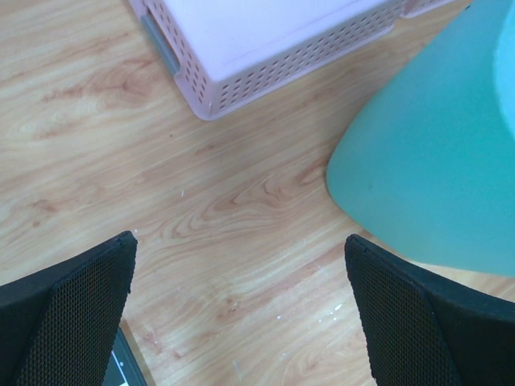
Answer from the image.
| fingertip advance needed to reach the mint-green bin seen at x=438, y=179 | 3.0 inches |
| lateral gap from the fingertips to the mint-green bin | 5.1 inches to the right |
